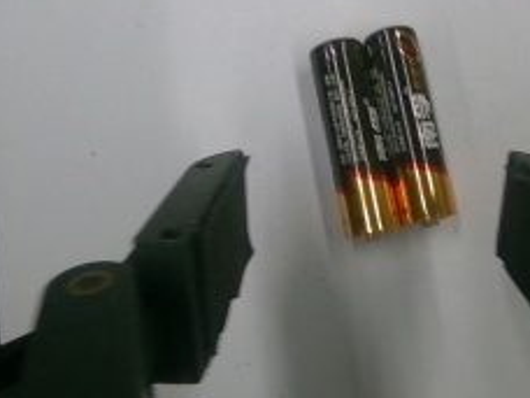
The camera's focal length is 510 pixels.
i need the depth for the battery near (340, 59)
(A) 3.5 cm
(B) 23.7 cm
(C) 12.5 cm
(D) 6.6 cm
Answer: C
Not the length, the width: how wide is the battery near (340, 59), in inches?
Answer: 0.5 in.
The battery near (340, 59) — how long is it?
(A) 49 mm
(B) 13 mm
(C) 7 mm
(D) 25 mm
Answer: A
